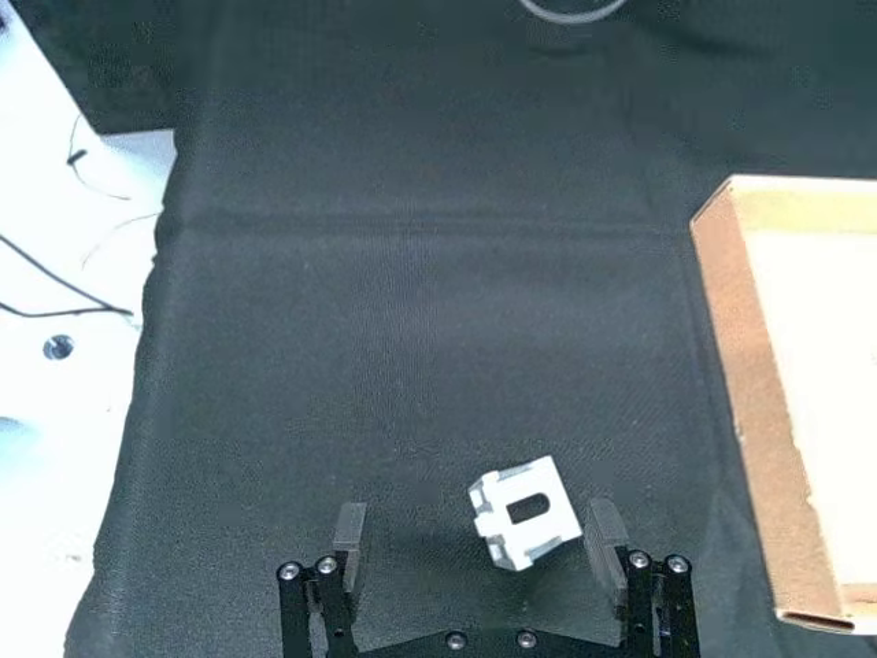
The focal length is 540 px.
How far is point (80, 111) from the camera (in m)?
0.91
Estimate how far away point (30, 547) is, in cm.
59.6
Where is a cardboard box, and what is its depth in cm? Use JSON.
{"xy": [787, 246], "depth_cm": 29.6}
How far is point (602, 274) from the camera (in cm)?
27.8
